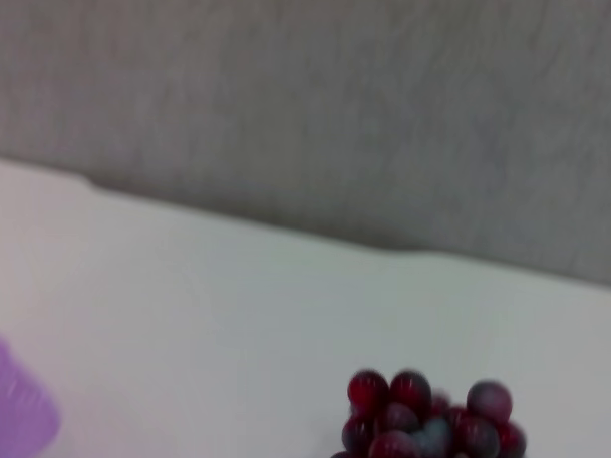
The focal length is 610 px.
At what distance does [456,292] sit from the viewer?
476 millimetres

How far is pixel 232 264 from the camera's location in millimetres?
494

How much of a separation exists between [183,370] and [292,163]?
25.6 cm

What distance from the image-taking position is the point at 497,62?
1.565ft

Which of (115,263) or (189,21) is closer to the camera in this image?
(115,263)

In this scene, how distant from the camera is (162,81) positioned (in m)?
0.605

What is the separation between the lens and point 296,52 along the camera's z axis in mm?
538

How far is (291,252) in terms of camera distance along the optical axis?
51.5 cm

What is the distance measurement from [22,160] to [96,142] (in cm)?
11.0

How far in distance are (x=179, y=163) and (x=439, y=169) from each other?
271mm

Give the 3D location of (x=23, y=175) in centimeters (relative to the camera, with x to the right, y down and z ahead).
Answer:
(-28.8, -5.4, 62.8)

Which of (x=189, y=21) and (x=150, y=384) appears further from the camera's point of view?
(x=189, y=21)

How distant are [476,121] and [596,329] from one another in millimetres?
185

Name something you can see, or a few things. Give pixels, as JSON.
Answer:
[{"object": "plate", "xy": [10, 408]}]

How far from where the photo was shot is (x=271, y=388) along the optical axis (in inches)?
14.72

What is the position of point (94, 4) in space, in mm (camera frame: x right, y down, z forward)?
(-207, -221, 603)

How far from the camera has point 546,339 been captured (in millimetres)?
439

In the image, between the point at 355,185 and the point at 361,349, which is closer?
the point at 361,349
